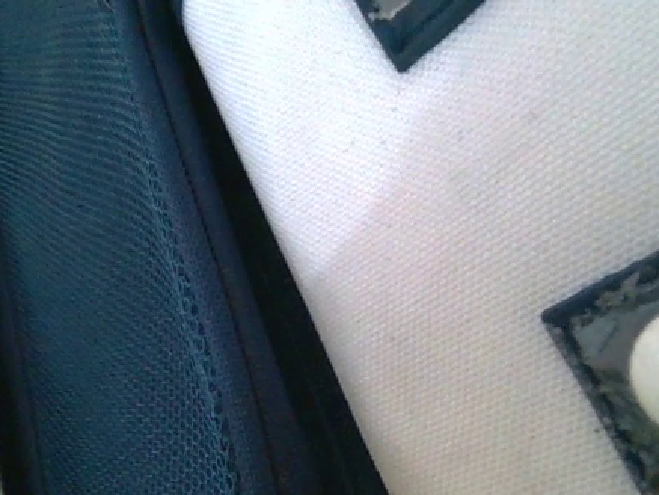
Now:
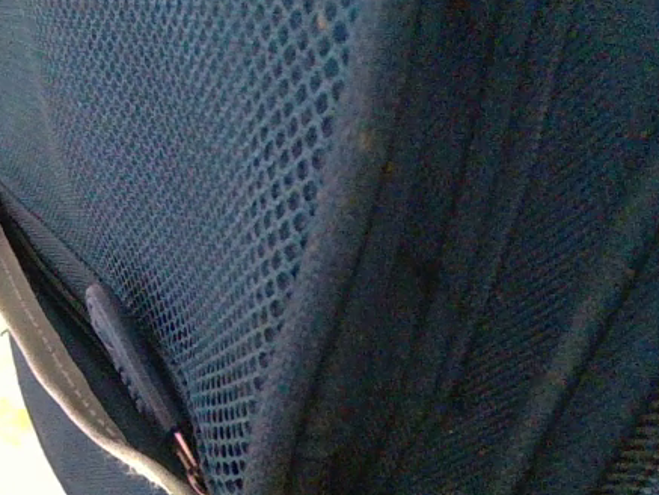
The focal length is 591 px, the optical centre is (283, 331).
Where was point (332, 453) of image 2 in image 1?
on the gripper
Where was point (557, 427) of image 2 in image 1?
out of view
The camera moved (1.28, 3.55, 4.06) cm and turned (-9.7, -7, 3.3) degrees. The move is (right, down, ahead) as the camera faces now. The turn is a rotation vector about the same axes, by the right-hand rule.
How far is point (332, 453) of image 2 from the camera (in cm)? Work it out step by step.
Match in image 1: it moves with the camera, so can't triangulate
Depth by eye ≈ 7.3 cm
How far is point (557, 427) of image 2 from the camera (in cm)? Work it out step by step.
Match in image 1: out of view, so can't triangulate
Depth by eye ≈ 9.7 cm
